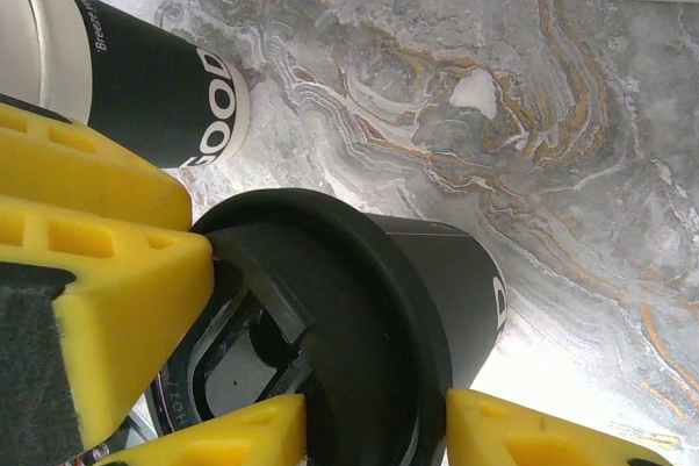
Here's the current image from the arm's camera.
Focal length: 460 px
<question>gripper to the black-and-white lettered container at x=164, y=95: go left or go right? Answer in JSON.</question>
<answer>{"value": "left"}</answer>
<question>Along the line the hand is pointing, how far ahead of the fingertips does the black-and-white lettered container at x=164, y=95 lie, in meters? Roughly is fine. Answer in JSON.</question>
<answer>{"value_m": 0.14}</answer>
